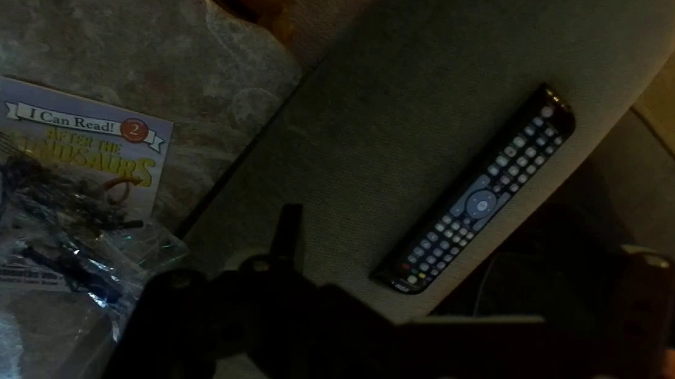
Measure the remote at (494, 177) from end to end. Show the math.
Real size ≈ 20.2 cm
Edges: (393, 288), (564, 101)
Size in pixels = √((564 - 393)² + (288 - 101)²) = 253 px
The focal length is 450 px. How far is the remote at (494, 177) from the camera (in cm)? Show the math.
Distance = focal length × real size / size in pixels = 450 × 20.2 / 253 = 35.9 cm
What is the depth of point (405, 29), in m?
0.37
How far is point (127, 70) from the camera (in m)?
0.43
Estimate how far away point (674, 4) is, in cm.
34.5
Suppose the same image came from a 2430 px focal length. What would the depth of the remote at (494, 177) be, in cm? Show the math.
Distance = focal length × real size / size in pixels = 2430 × 20.2 / 253 = 194.0 cm
